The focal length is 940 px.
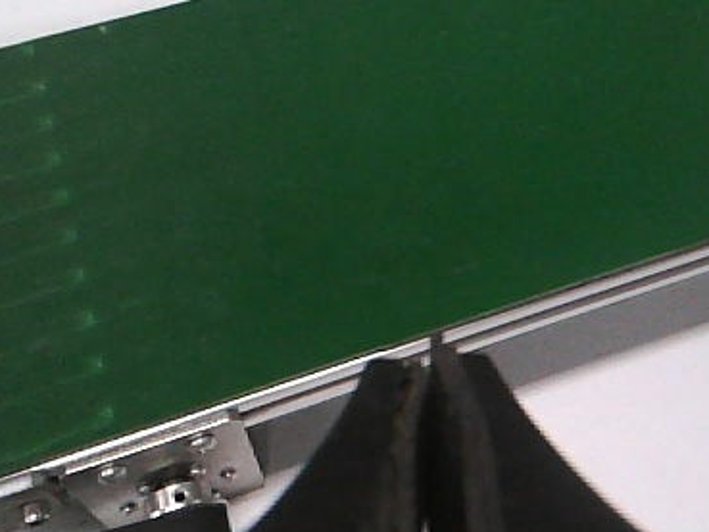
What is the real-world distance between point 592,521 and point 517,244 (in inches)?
8.23

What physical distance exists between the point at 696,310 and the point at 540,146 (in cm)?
9.5

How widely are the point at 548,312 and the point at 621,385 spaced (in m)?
0.07

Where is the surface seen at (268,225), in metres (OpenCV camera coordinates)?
(-0.027, -0.013, 0.293)

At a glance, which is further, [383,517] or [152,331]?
[152,331]

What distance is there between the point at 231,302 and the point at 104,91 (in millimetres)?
93

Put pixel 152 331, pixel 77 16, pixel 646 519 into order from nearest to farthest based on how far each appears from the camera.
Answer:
pixel 152 331 → pixel 646 519 → pixel 77 16

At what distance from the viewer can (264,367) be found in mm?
271

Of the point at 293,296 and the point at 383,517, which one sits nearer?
the point at 383,517

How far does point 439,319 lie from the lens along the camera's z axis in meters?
0.28

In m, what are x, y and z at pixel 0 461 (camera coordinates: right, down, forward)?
(-0.093, 0.051, 0.263)

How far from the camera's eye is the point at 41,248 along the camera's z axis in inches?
11.57

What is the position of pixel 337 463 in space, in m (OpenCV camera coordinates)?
(-0.002, 0.019, 0.094)

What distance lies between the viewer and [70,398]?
0.27 m

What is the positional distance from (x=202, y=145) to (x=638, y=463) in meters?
0.18

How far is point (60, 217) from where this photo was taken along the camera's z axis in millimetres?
299

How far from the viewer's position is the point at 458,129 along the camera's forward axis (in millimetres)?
305

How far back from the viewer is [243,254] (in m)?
0.29

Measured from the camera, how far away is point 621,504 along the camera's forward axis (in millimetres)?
316

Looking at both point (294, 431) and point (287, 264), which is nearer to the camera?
point (287, 264)

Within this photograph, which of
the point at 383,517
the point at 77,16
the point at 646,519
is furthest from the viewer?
the point at 77,16

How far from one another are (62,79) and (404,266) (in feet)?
0.44

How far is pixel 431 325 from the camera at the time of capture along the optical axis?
274mm
